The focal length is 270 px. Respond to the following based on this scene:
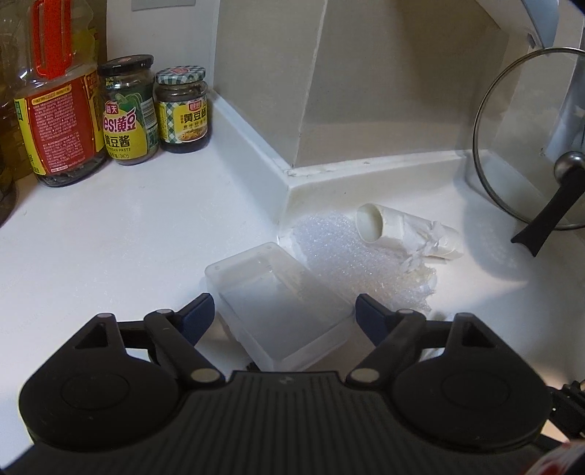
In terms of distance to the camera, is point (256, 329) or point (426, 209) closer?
point (256, 329)

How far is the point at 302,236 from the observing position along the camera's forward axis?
22.8cm

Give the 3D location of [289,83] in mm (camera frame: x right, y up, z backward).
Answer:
(3, 110, -180)

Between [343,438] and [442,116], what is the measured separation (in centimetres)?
32.7

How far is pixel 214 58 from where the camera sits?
11.99 inches

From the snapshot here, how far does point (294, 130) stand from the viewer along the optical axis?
19.2cm

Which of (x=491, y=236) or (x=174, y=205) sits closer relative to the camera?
(x=174, y=205)

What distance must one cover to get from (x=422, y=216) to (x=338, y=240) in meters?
0.144

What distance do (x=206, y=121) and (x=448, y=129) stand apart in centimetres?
30.7

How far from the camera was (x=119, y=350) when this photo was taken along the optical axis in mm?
66

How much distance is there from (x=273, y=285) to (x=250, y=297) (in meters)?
0.016

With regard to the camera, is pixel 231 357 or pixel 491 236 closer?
pixel 231 357

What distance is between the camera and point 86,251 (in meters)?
0.191

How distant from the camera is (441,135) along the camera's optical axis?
11.11 inches

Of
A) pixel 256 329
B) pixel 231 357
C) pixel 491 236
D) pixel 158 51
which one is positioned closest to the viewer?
pixel 256 329

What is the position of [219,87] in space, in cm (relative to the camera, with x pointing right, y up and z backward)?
(-8.4, 18.4, -30.7)

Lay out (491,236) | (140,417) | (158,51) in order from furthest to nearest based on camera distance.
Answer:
1. (491,236)
2. (158,51)
3. (140,417)

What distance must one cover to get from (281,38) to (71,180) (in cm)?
27.1

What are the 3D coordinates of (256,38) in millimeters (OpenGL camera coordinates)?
(-26, 175, -201)

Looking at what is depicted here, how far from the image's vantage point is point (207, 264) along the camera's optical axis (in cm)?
20.5

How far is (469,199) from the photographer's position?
35.4cm

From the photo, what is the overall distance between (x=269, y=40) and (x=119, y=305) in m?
0.237

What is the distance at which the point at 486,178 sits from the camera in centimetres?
40.5
